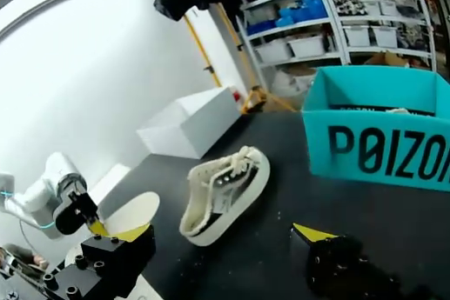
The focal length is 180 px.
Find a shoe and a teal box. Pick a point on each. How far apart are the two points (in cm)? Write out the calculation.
Shoe: at (226, 183), depth ≈ 35.4 cm
Teal box: at (367, 131), depth ≈ 22.6 cm
Difference across the image ≈ 24.3 cm
Depth difference = 35.4 - 22.6 = 12.8 cm
Total distance = √(difference across the image² + depth difference²) = √(24.3² + 12.8²) = 27.5 cm
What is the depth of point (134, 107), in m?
1.54
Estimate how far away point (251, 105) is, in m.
2.42
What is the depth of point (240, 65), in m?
2.22
